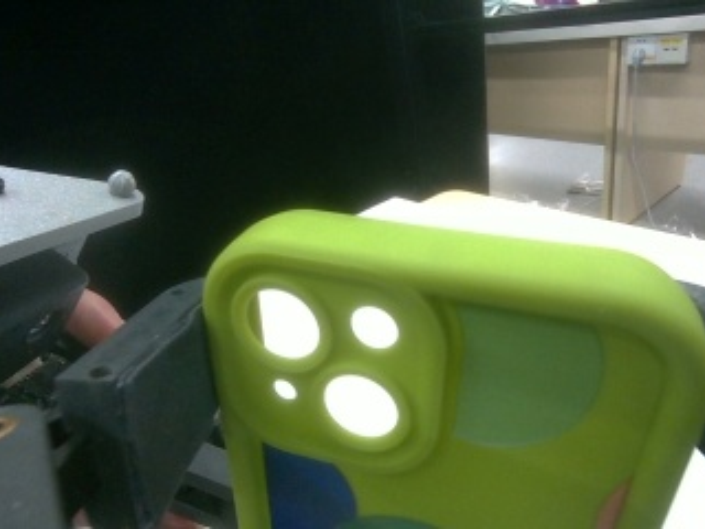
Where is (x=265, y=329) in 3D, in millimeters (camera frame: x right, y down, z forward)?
(-13, 10, 76)

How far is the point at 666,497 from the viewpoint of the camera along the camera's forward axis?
2.42 inches

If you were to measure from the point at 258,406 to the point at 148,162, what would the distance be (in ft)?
3.92

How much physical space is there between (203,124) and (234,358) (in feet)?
4.06

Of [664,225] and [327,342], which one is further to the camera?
[664,225]

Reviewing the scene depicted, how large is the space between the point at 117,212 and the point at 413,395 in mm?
83

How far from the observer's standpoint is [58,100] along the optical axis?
3.333ft

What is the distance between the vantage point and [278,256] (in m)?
0.07

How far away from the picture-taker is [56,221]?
0.340 feet

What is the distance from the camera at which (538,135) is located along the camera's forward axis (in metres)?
1.77

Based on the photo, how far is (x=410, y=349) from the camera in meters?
0.07

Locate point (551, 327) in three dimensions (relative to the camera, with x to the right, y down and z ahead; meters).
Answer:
(0.026, 0.008, 0.060)

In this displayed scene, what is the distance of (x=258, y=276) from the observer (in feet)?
0.23

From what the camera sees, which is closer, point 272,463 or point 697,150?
point 272,463

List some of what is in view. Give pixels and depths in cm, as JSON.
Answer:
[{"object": "case", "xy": [545, 375], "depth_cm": 6.2}]

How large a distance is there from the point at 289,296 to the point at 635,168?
1.83m

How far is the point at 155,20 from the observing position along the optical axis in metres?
1.09

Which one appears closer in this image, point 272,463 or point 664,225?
point 272,463
